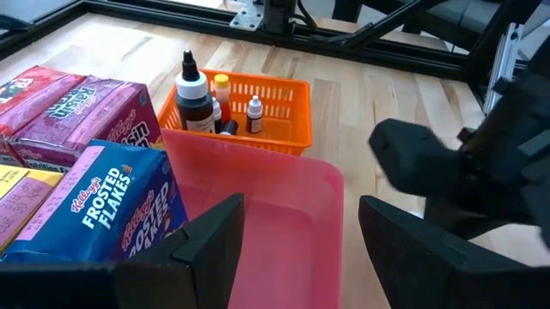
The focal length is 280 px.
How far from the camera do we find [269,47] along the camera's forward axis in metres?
0.50

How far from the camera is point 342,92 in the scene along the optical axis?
1.423 feet

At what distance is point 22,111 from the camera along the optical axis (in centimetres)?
15.9

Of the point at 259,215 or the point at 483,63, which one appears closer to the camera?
the point at 259,215

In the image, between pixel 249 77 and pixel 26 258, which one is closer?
pixel 26 258

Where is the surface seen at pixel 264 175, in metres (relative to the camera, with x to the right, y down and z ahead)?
(-0.012, 0.017, 0.258)

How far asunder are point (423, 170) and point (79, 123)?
204mm

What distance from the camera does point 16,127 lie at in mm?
152

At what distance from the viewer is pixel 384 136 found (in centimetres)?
19.6

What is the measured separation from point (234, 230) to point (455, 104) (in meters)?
0.48

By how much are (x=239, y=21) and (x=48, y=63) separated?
309 millimetres

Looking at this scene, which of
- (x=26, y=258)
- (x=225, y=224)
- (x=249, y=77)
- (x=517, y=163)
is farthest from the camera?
(x=249, y=77)

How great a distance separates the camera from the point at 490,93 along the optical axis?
436 millimetres

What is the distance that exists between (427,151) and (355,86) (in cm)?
30.0

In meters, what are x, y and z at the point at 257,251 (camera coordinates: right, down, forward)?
(-0.018, 0.084, 0.249)

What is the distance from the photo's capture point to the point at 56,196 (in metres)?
0.12

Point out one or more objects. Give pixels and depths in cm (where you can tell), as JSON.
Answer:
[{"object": "orange mesh basket", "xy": [275, 129]}, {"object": "translucent pink plastic tub", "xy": [301, 215], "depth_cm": 27.6}]

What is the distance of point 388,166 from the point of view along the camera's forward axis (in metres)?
0.19
